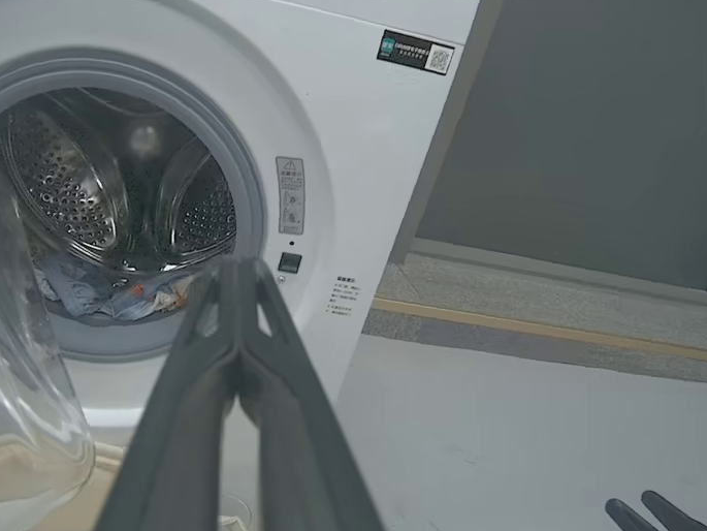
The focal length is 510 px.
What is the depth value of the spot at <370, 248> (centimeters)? 51.8 cm
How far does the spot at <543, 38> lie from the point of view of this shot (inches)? 55.4 in
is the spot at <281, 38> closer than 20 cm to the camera No
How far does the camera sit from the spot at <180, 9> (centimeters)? 37.2 cm
